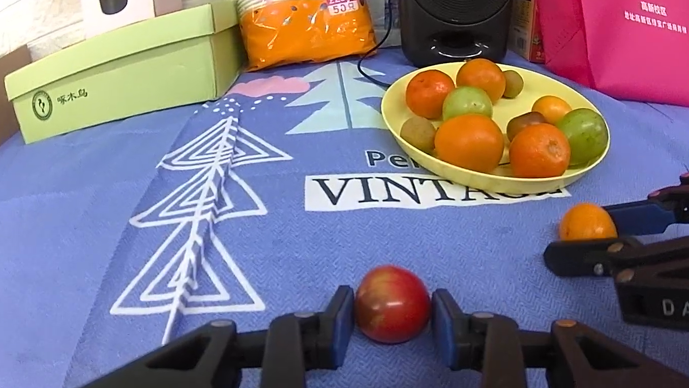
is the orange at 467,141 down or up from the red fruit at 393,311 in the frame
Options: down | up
up
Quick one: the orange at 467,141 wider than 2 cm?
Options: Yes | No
Yes
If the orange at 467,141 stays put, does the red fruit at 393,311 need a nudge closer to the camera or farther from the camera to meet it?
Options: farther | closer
farther
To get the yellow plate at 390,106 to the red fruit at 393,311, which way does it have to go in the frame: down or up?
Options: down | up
down
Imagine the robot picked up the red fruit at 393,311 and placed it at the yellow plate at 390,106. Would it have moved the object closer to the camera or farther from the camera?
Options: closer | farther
farther
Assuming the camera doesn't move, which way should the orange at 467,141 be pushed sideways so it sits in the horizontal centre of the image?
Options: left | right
left
